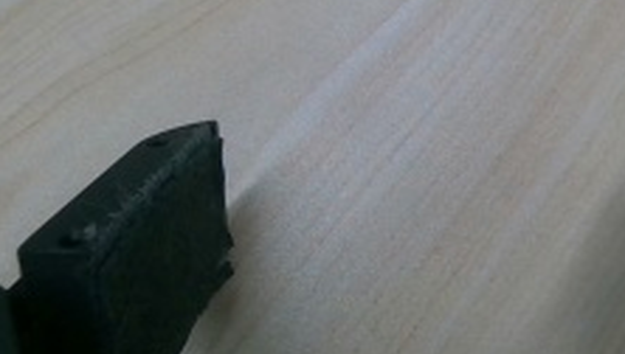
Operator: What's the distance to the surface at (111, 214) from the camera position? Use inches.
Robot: 2.7
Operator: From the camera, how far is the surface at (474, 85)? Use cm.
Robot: 11.3
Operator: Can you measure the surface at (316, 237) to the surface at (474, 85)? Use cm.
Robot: 4.1
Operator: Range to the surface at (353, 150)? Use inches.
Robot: 4.4
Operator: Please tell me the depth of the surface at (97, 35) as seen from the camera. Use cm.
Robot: 12.7
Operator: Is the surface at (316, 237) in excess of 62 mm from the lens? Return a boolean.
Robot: True
